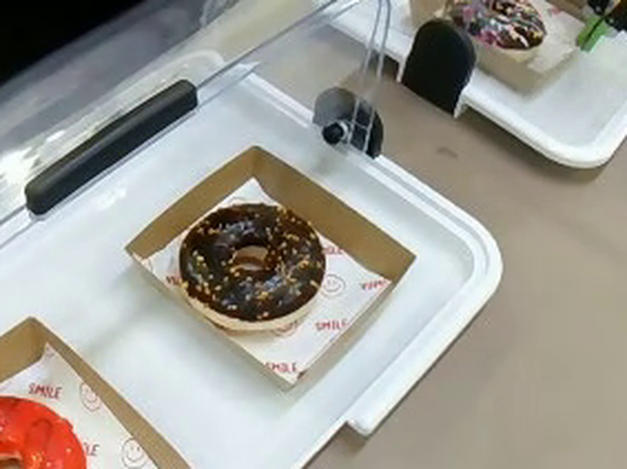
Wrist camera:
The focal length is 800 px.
the spot at pixel (x=280, y=290) distance to camera (centimetres):
48.7
depth reading for the spot at pixel (x=362, y=377) (centimetres):
49.2
measured depth of the spot at pixel (x=530, y=195) (centimetres):
61.5
3D distance between the spot at pixel (x=570, y=197) and the spot at pixel (x=530, y=195) (centimetres):
3.6
nearer the camera, the spot at pixel (x=574, y=3) or the spot at pixel (x=80, y=124):
spot at pixel (x=80, y=124)
distant one of the spot at pixel (x=105, y=379), the spot at pixel (x=570, y=197):
spot at pixel (x=570, y=197)
range the spot at pixel (x=574, y=3) to the spot at pixel (x=80, y=124) (centimetres):
58.4
